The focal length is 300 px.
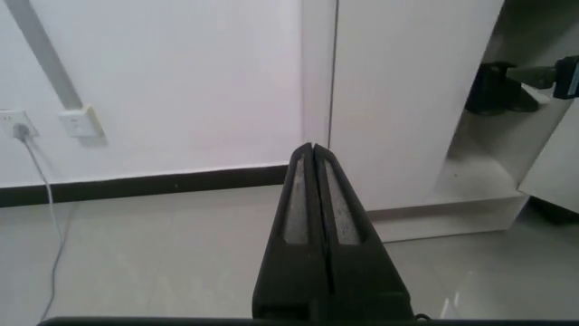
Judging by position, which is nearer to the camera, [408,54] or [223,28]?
[408,54]

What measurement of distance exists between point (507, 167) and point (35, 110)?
0.931 meters

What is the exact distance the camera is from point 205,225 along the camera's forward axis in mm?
638

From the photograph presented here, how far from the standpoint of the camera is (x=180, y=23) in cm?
50.8

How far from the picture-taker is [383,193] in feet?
1.656

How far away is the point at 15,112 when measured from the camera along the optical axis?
1.837 feet

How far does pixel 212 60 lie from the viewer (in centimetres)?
54.6

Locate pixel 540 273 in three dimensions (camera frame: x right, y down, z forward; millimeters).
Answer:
(487, 209, 555)

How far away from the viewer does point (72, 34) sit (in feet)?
1.638

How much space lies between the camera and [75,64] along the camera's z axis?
525 mm

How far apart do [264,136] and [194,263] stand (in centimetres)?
29.7

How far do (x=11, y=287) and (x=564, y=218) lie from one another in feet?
3.744

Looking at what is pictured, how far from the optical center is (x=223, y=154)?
658 mm

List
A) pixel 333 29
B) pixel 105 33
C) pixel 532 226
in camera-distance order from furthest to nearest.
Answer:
pixel 532 226 → pixel 105 33 → pixel 333 29

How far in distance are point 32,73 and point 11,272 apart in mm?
387

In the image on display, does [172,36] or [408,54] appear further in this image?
[172,36]

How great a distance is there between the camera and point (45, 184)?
2.128 ft

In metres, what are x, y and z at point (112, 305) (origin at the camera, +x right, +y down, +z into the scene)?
(-0.314, 0.251, 0.520)

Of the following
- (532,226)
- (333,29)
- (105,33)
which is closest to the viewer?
(333,29)

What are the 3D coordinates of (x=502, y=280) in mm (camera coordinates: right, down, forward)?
(407, 218, 547)

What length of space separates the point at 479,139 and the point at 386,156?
1.106 feet

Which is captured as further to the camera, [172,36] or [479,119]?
[479,119]

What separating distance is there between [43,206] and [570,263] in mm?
1136
